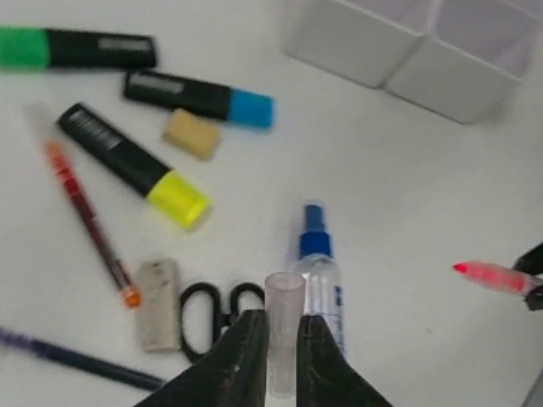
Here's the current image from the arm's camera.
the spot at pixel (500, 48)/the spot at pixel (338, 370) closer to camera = spot at pixel (338, 370)
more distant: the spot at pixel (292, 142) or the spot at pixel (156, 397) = spot at pixel (292, 142)
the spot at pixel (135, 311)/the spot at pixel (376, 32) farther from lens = spot at pixel (376, 32)
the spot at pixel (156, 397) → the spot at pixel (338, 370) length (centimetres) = 3
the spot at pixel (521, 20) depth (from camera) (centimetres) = 46
